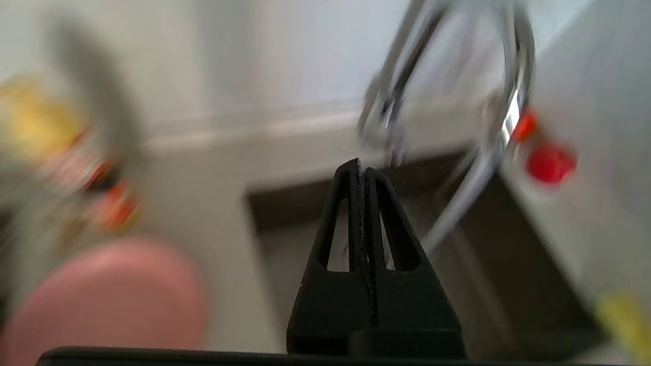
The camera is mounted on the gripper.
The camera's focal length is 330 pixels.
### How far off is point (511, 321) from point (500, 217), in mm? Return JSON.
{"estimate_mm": 212}

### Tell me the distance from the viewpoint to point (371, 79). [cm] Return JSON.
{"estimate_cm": 56.1}

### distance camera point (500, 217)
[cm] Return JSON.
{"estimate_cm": 68.8}

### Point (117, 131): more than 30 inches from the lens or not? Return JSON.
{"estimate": false}

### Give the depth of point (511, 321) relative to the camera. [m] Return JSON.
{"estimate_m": 0.672}

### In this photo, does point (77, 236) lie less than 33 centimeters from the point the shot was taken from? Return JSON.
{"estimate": false}

